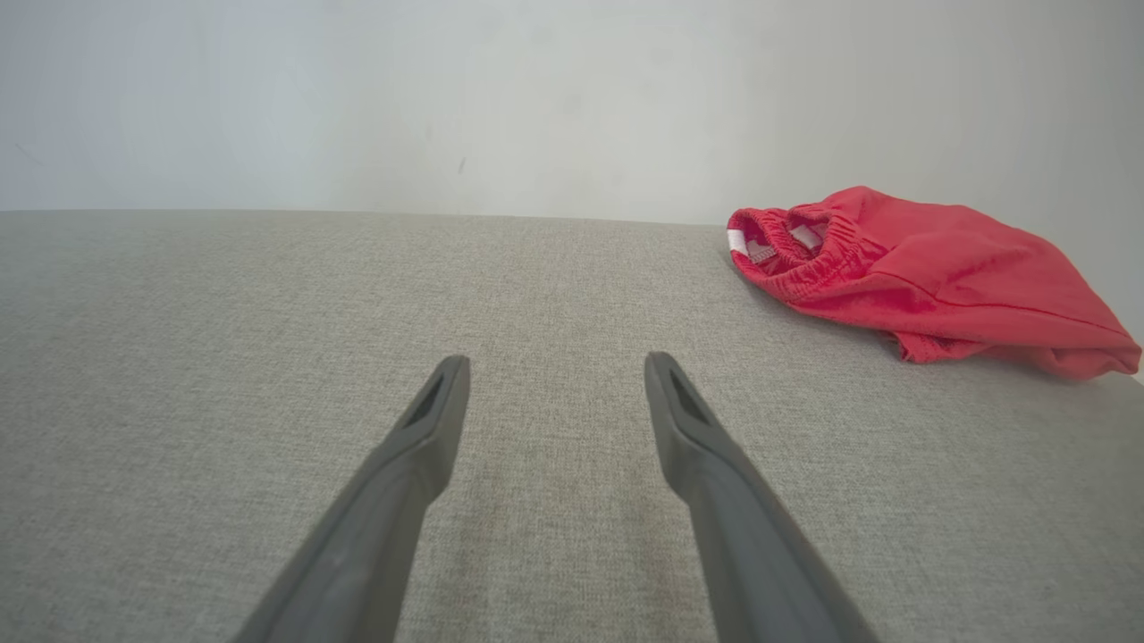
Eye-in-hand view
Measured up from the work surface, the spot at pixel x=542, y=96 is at 0.040m.
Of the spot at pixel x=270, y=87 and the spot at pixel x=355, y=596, the spot at pixel x=270, y=87 is lower.
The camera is 0.136m above the work surface.
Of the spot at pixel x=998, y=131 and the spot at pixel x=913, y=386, the spot at pixel x=913, y=386 is lower.
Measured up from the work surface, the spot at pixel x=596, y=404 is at 0.000m.
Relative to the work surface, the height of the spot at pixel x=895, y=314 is 0.019m.
